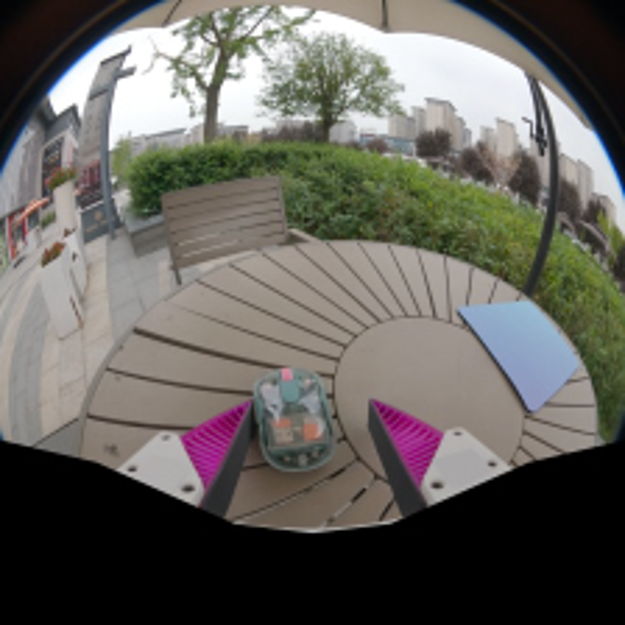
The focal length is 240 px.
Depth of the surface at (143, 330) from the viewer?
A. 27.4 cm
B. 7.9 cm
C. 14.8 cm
A
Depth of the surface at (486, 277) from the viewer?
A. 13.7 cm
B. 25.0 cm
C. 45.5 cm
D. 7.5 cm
C
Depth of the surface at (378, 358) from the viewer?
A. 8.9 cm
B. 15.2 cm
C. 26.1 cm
C
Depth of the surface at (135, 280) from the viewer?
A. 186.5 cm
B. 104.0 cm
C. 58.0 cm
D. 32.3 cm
A
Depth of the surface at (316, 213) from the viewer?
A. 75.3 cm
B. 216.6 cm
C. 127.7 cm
B
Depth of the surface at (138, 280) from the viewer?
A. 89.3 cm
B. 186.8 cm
B
